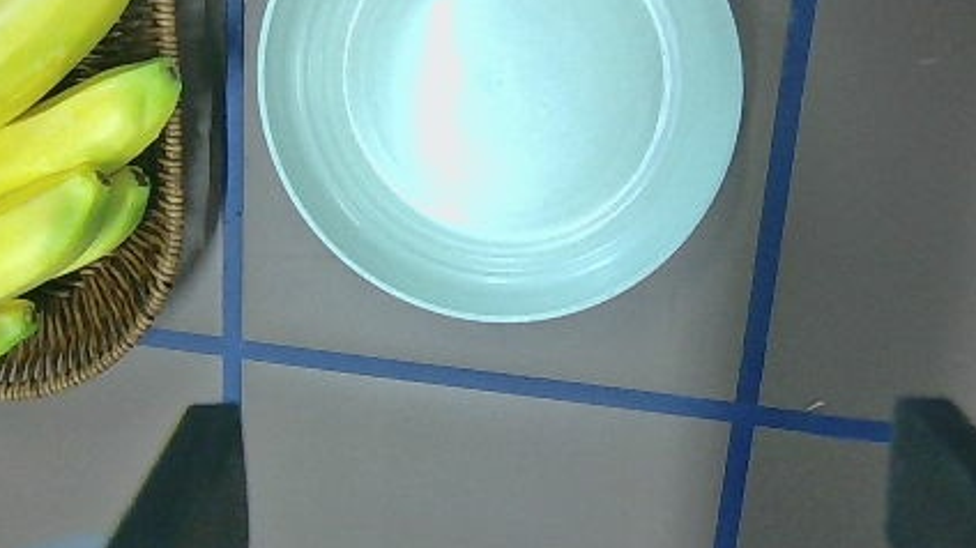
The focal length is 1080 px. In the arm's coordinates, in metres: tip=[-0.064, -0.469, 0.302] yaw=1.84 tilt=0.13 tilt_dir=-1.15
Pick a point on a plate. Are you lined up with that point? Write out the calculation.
Plate: at (498, 74)
Going straight down, the gripper lands at: (626, 96)
Offset right in the image ≈ -0.053 m
Offset up in the image ≈ 0.008 m
Image right, in the arm's axes = (cos(yaw), sin(yaw)) = (cos(1.84), sin(1.84)) = (-0.266, 0.964)
Image up, in the arm's axes = (-sin(yaw), cos(yaw)) = (-0.964, -0.266)
Move = offset right × image right + offset up × image up = -0.053 × (-0.266, 0.964) + 0.008 × (-0.964, -0.266) = (0.006, -0.053) m
New position = tip + move = (-0.064, -0.469) + (0.006, -0.053) = (-0.058, -0.522) m
Distance to move = √(0.006² + (-0.053)²) = 0.053 m
Lined up (within 0.02 m)? 0.053 ≥ 0.02, so no
